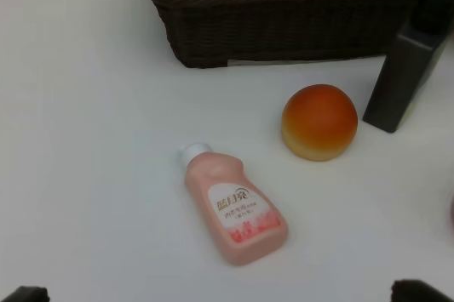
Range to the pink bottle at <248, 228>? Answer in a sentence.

I'd say 0.399 meters.

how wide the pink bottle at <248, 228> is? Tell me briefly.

Roughly 0.049 meters.

